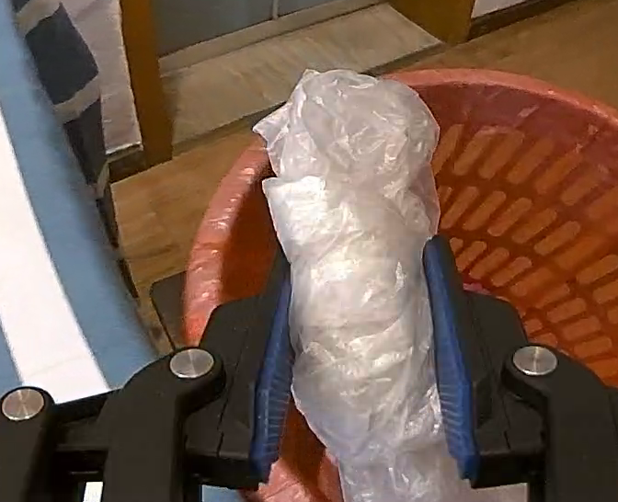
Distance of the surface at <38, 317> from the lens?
It's roughly 19.5 cm from the lens.
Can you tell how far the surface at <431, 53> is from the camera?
It's 158.7 cm away.
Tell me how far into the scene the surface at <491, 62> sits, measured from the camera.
Approximately 158.7 cm.
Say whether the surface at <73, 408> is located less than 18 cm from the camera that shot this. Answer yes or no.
yes
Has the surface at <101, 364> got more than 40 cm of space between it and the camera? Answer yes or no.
no
